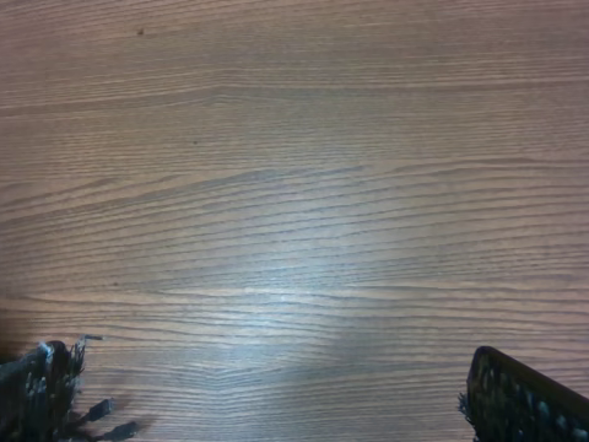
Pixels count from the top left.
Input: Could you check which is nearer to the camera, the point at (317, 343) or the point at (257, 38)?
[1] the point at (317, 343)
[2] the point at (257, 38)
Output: 1
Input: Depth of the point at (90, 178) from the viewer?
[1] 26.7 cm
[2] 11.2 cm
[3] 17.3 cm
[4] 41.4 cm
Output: 4
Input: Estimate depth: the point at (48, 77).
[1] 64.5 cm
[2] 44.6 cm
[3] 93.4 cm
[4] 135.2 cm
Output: 2
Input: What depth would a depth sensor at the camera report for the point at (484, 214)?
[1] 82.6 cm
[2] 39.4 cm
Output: 2
